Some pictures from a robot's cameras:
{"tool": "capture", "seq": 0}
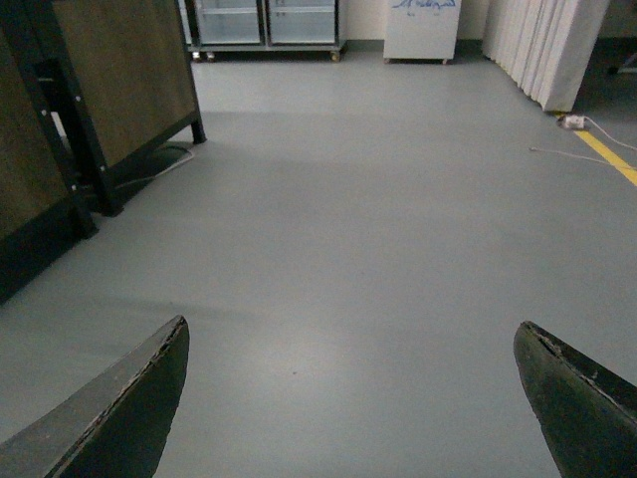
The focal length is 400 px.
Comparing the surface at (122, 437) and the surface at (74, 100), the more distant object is the surface at (74, 100).
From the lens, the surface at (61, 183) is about 1.028 m away.
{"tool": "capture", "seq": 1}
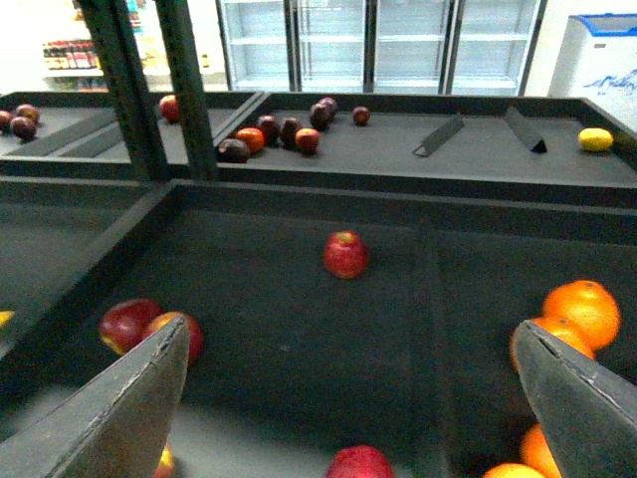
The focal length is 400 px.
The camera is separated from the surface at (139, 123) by 0.910 m.
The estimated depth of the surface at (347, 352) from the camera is 0.599 m.
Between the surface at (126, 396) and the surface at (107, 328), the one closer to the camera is the surface at (126, 396).
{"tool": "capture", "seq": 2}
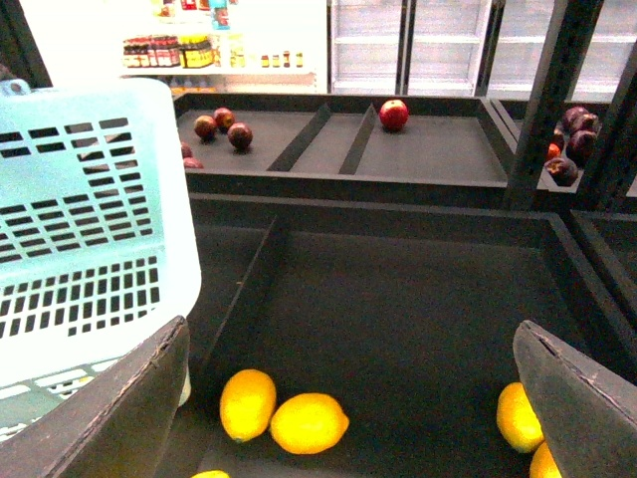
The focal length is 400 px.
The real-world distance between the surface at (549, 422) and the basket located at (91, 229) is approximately 0.459 m.
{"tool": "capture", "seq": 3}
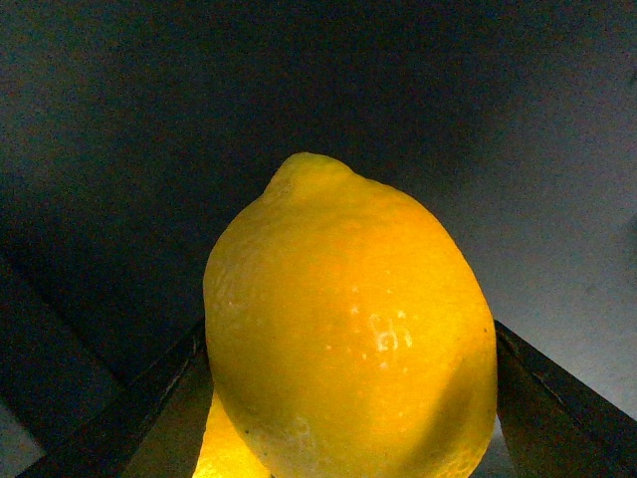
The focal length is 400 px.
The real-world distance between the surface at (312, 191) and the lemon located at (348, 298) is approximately 0.025 m.
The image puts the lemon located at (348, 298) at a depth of 0.070 m.
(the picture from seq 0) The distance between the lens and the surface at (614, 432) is 0.070 m.
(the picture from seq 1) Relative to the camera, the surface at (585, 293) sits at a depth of 0.552 m.
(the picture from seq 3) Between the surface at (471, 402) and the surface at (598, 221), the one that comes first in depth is the surface at (471, 402).
